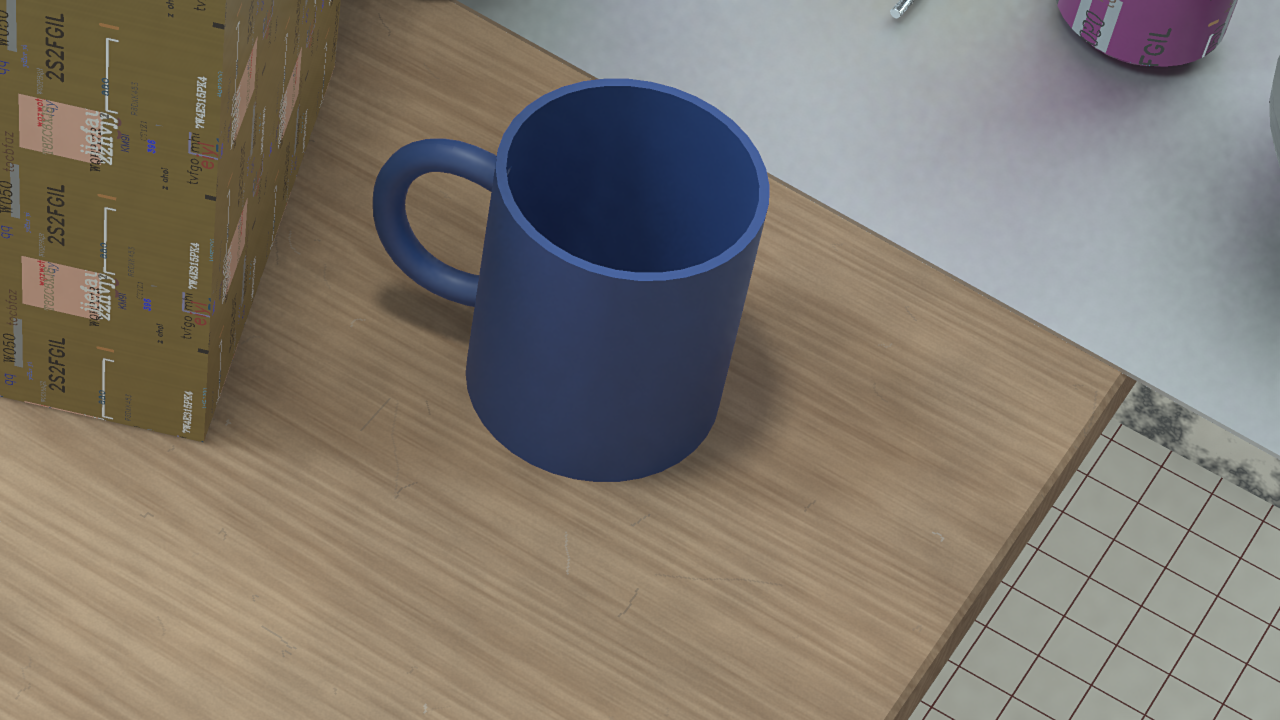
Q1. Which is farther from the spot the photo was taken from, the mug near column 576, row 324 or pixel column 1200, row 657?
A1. Pixel column 1200, row 657

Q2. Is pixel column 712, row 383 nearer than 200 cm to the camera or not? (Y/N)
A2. Y

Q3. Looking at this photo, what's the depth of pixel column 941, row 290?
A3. 101.7 cm

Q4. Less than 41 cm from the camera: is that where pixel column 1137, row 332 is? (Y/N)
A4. N

